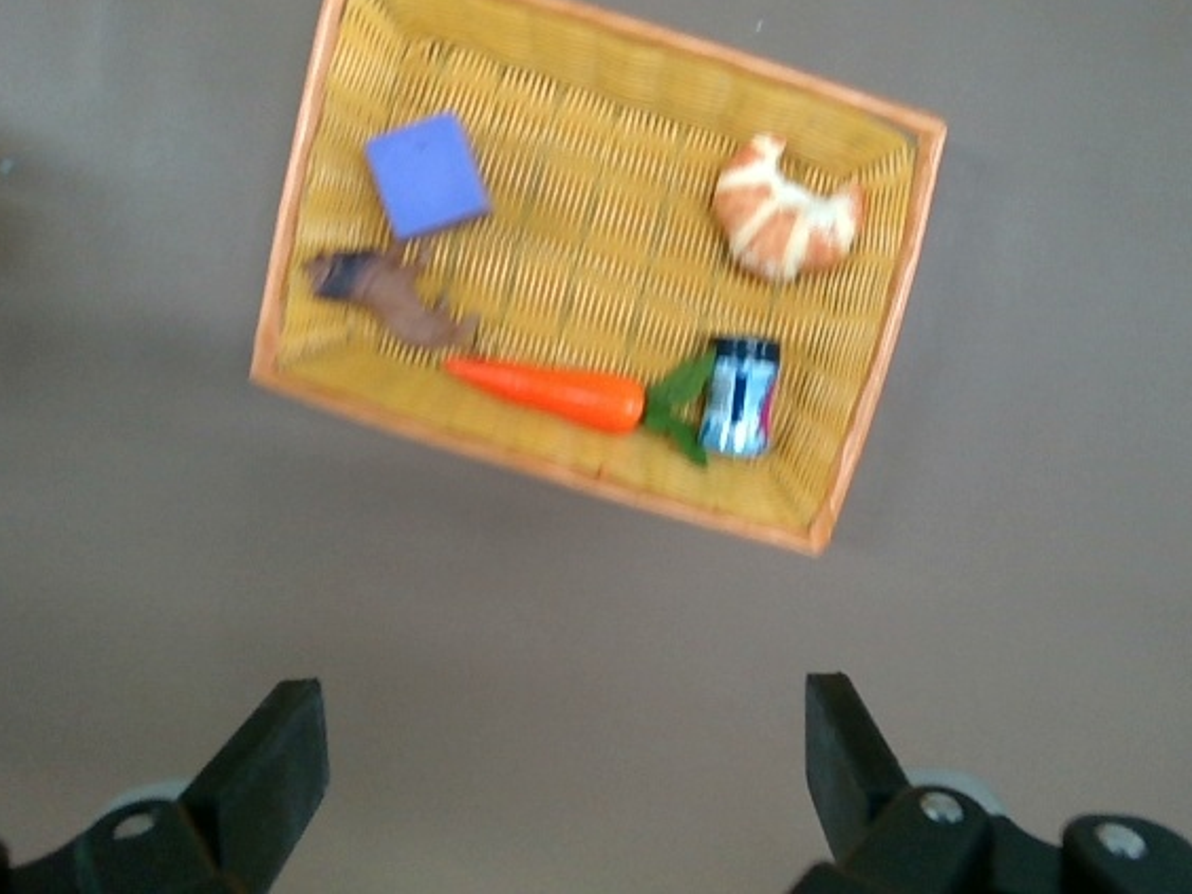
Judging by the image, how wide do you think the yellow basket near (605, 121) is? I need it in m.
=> 0.394 meters.
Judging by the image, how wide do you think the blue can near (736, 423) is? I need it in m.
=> 0.043 meters.
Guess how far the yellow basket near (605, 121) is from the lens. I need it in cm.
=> 56.7 centimeters.
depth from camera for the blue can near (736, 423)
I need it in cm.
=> 54.0 centimeters.
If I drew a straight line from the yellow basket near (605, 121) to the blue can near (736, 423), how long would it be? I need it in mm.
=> 228 millimeters.
